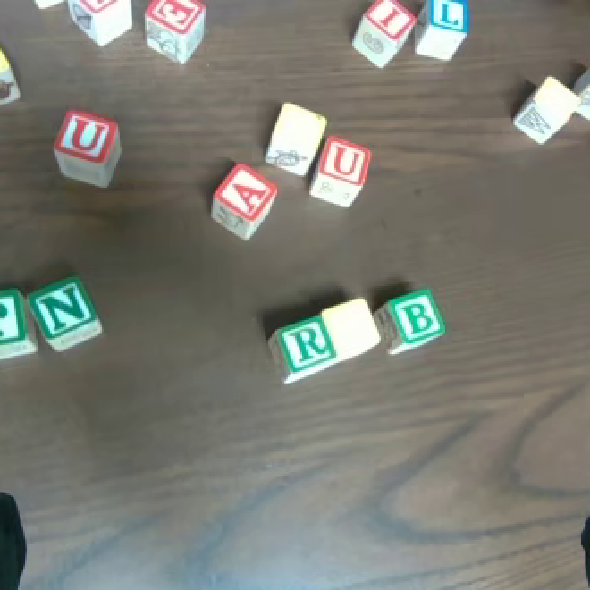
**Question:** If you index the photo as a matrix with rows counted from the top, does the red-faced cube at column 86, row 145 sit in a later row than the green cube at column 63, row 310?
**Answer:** no

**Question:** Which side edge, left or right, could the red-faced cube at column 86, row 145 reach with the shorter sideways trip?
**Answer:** left

